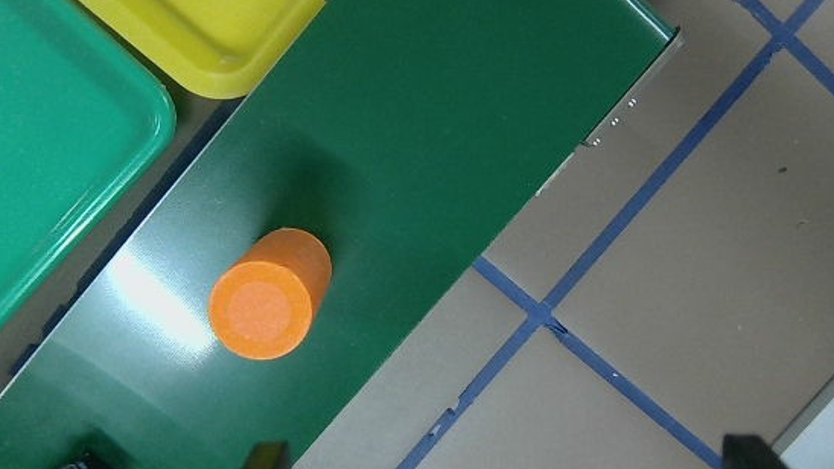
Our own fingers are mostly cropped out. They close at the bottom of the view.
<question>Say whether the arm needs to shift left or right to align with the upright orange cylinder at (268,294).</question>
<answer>Left</answer>
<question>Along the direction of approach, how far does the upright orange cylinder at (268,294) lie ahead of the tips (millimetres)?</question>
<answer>Approximately 156 mm</answer>
